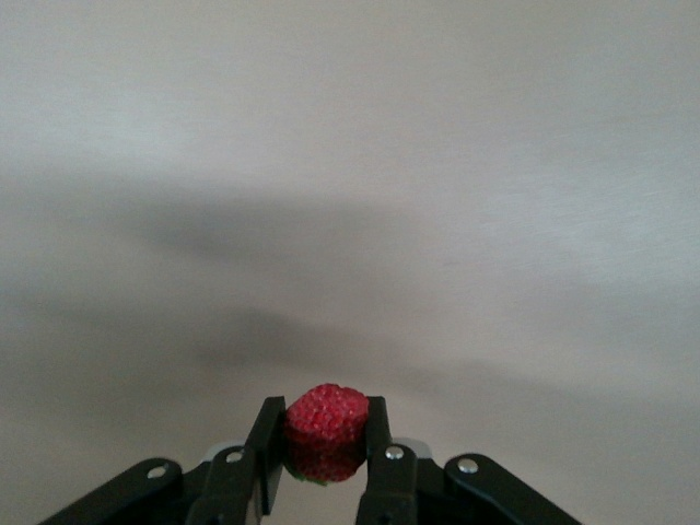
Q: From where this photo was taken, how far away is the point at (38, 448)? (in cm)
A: 29 centimetres.
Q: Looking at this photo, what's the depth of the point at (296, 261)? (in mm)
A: 247 millimetres.
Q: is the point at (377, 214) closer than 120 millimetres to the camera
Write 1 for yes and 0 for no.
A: 0
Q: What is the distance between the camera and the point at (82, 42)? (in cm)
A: 25 centimetres.
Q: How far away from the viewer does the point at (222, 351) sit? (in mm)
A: 260 millimetres.
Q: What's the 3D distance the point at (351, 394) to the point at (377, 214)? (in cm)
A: 12 centimetres.
